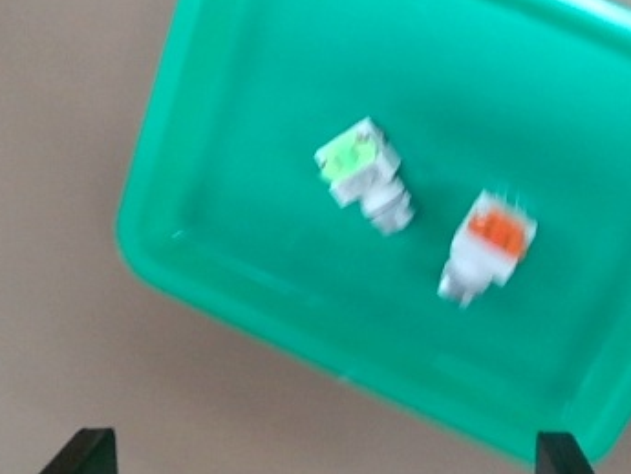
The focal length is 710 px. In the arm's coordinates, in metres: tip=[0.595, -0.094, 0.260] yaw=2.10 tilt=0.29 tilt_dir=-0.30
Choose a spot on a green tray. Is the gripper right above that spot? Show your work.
Green tray: at (328, 13)
Spot straight below the gripper: (455, 154)
Offset right in the picture ≈ -0.075 m
Offset up in the picture ≈ 0.082 m
Picture right, in the arm's axes = (cos(yaw), sin(yaw)) = (cos(2.10), sin(2.10)) = (-0.505, 0.863)
Picture up, in the arm's axes = (-sin(yaw), cos(yaw)) = (-0.863, -0.505)
Move = offset right · picture right + offset up · picture up = -0.075 · (-0.505, 0.863) + 0.082 · (-0.863, -0.505) = (-0.033, -0.106) m
New position = tip + move = (0.595, -0.094) + (-0.033, -0.106) = (0.562, -0.200) m
Length of the move = √((-0.033)² + (-0.106)²) = 0.111 m
Lined up (within 0.02 m)? 0.111 ≥ 0.02, so no
